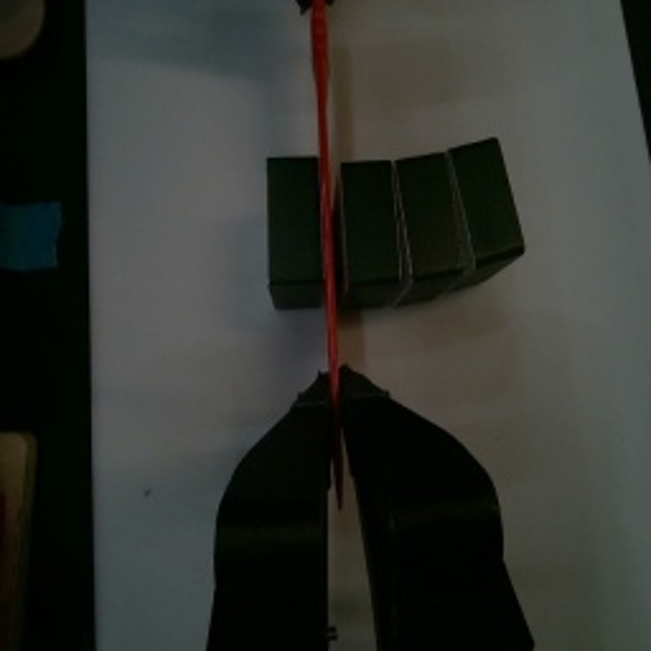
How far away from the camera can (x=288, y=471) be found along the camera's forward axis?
0.081 m

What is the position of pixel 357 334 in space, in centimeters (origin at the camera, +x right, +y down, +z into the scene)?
(1.2, 0.2, 16.5)

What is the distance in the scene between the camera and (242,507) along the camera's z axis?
0.072 metres

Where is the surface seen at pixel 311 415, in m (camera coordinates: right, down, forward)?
(-0.004, 0.017, 0.103)

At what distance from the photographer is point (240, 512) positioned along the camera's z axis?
0.072 m

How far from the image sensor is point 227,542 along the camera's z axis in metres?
0.070

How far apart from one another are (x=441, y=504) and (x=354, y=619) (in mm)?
95

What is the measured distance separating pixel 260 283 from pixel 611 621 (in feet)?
0.559

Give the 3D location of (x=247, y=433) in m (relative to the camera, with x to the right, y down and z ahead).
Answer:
(-0.032, 0.032, 0.158)

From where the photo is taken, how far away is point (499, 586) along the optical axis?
69 millimetres

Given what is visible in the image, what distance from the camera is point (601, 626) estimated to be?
149 millimetres

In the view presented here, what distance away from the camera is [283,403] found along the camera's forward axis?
6.29 inches

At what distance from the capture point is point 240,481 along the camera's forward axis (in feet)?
0.255

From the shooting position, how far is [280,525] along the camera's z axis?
0.071 metres
